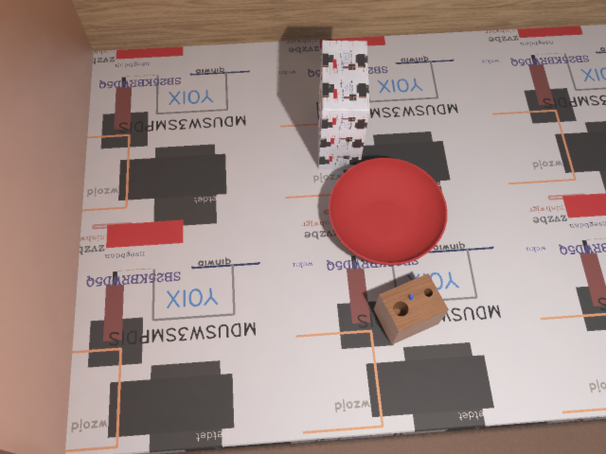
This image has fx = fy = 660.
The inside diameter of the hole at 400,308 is 23 mm.
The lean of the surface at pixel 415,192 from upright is 52°.
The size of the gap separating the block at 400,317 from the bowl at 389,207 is 34 mm.
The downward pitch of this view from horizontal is 65°.
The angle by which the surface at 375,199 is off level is 5°.
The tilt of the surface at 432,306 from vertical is 90°.
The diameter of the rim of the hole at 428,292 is 14 mm.
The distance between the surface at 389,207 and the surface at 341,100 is 222 mm.
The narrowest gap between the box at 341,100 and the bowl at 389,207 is 12 mm.
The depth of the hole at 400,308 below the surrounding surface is 37 mm.
